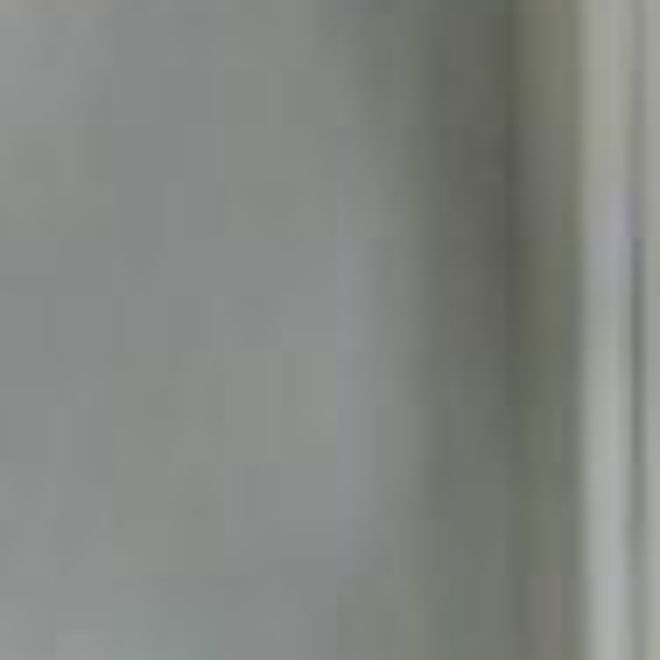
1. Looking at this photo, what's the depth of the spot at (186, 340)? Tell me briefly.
The distance from the camera to the spot at (186, 340) is 16.9 centimetres.
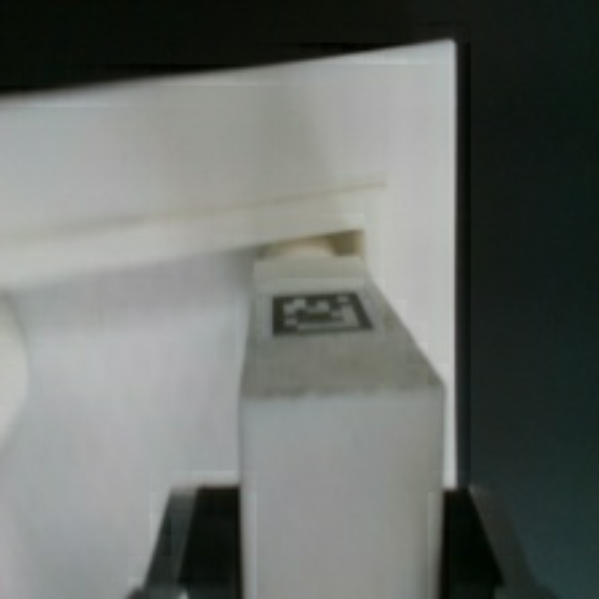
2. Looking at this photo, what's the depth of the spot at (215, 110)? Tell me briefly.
The distance from the camera to the spot at (215, 110) is 11.7 centimetres.
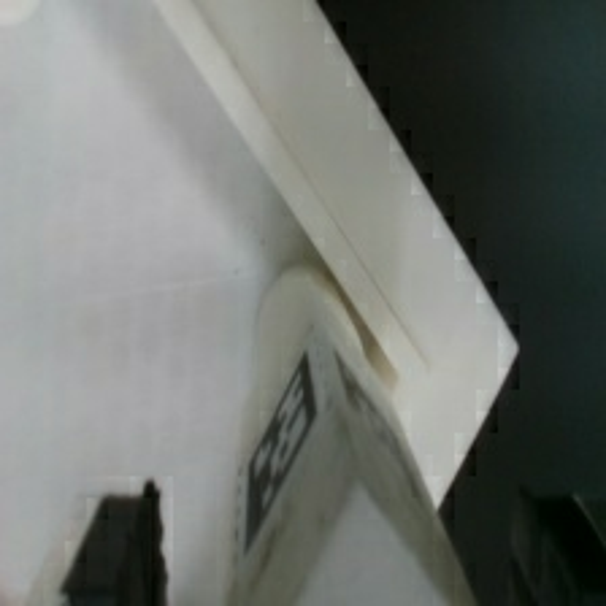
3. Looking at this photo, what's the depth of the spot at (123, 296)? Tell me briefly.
The distance from the camera to the spot at (123, 296) is 14.0 centimetres.
